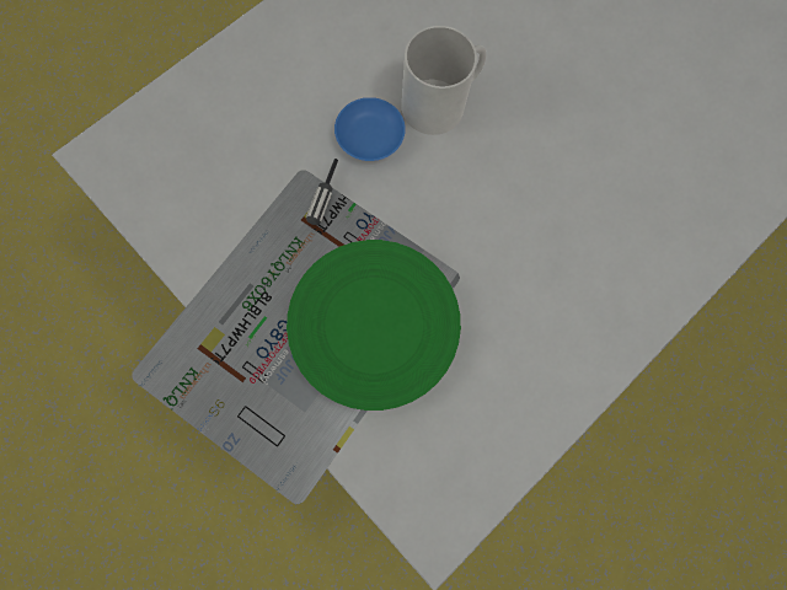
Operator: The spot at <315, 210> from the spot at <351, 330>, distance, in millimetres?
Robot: ~175 millimeters
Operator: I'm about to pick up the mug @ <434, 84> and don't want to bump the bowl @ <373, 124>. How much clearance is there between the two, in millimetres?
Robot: ~8 millimeters
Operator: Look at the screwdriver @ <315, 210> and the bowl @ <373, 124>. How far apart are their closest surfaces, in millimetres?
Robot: ~15 millimeters
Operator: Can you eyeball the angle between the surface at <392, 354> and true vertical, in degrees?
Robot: ~90°
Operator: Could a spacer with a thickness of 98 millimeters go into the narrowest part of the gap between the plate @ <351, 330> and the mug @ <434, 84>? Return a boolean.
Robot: true
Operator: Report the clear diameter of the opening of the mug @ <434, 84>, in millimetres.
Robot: ~90 millimeters
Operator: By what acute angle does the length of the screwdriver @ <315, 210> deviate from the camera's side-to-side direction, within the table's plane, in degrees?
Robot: ~72°
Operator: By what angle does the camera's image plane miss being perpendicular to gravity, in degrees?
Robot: ~14°
